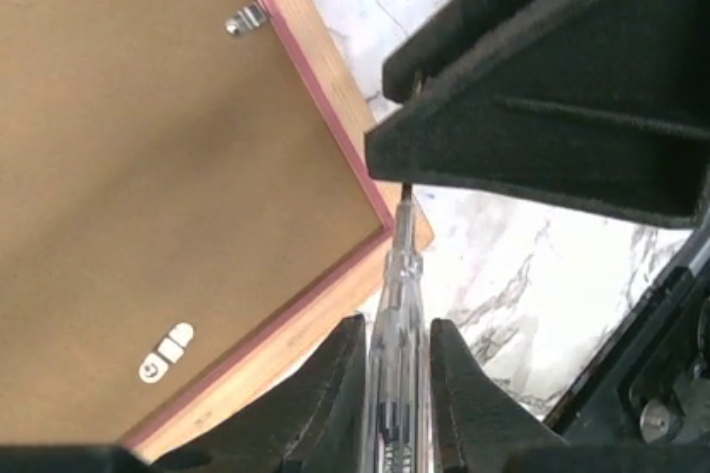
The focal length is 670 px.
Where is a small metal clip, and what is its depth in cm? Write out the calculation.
Pixel: (250, 17)
Opposite edges: (225, 31), (264, 9)
Span in pixels = sqrt((264 - 225)^2 + (31 - 9)^2) = 45 px
Real span: about 1.7 cm
Distance = focal length * real span / span in pixels = 670 * 1.7 / 45 = 25.3 cm
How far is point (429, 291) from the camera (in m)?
0.320
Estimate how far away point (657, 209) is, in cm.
15.6
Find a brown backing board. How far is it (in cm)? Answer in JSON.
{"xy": [106, 173], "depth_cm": 21.9}
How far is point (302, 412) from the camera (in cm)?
9.2
